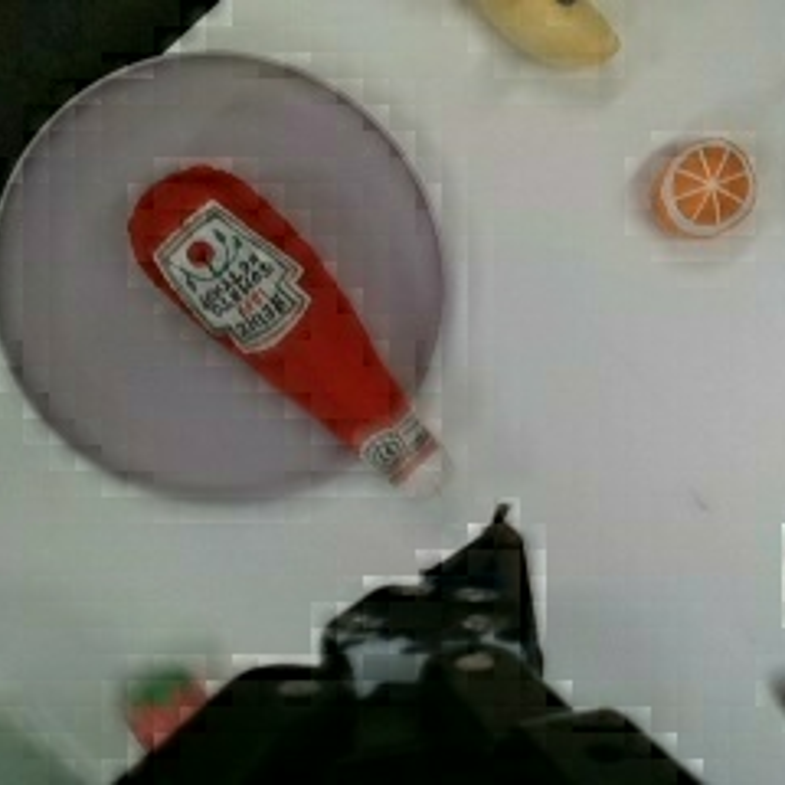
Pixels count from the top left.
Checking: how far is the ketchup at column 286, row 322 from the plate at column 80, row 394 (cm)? I get 13.3 cm.
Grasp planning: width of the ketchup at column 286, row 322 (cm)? About 5.8 cm.
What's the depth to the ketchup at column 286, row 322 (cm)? It's about 50.6 cm away.
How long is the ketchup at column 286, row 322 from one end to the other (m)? I'd put the ketchup at column 286, row 322 at 0.204 m.
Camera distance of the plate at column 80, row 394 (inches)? 21.7 in or so.
